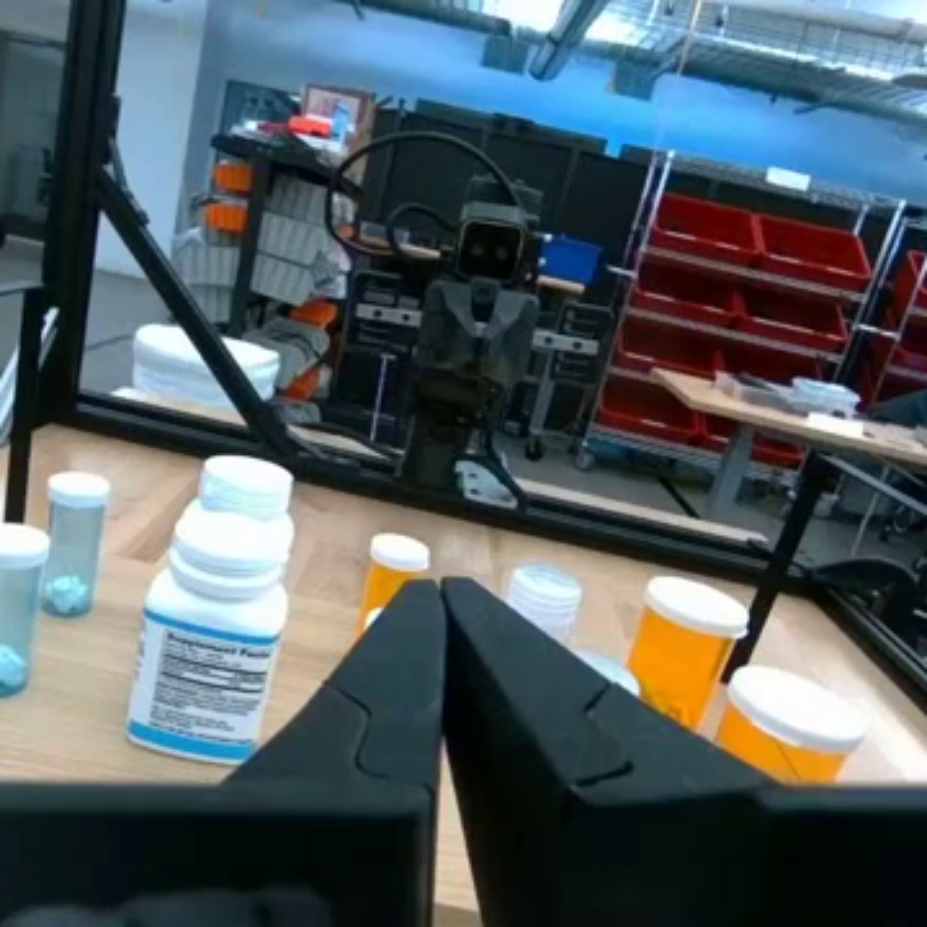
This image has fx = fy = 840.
### need width of the white bottle seen at (x=215, y=601)
I need it in m. Digits only.
0.046

### Is it the small pale blue bottle seen at (x=78, y=490) or the white cap seen at (x=799, y=711) that's closer to the camera?
white cap

### Can u tell how long the white bottle seen at (x=215, y=601) is
I need it in m. Digits only.
0.088

### How far from the white bottle seen at (x=215, y=601) is the white cap seen at (x=799, y=711) in m? Digits only.
0.209

